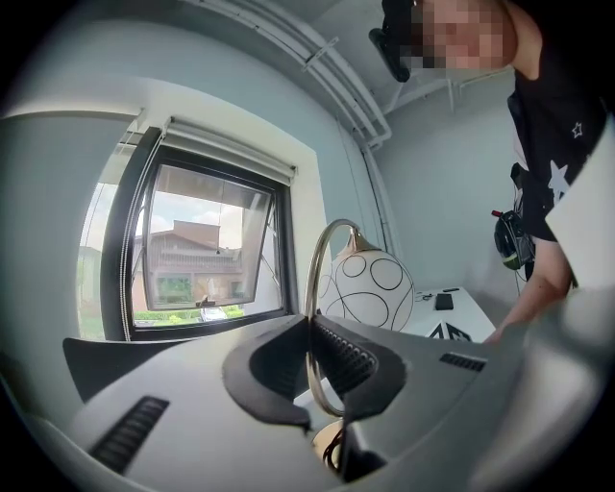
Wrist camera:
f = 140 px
1. Work out whether the spot at (256,280) or the spot at (252,119) is the more distant one.
The spot at (256,280).
2. From this vantage point, how far off is the spot at (410,211)?
1.481 m.
3. Relative to the camera, is the spot at (267,180) nearer than the spot at (259,172)?
No.
4. Which is nearer to us in this shot, the spot at (394,193) or the spot at (312,178)?
The spot at (312,178).
5. Please give distance of the spot at (410,211) from the spot at (312,178).
1.406 m.
6. Can you measure the spot at (267,180) to the spot at (252,119)?
0.350 m.
